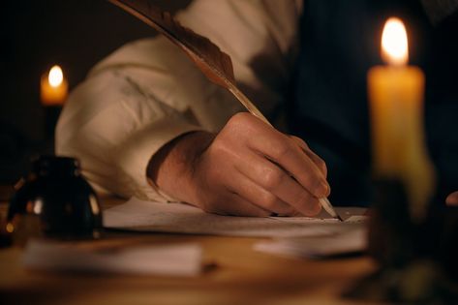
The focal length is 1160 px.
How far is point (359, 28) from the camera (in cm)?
131.4
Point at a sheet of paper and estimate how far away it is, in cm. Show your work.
Location: (222, 223)
Opposite edges: (104, 217), (361, 225)
Size in pixels = √((361 - 104)² + (225 - 217)²) = 257 px
True size ≈ 20.3 cm
Distance = focal length · true size / size in pixels = 1160 · 20.3 / 257 = 91.6 cm
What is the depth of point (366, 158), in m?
1.325
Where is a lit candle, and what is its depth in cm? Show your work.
Location: (399, 120)
Opposite edges: (387, 21), (414, 217)
Size in pixels = √((414 - 387)² + (217 - 21)²) = 198 px
True size ≈ 10.6 cm
Distance = focal length · true size / size in pixels = 1160 · 10.6 / 198 = 62.1 cm
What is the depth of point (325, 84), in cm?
134.5
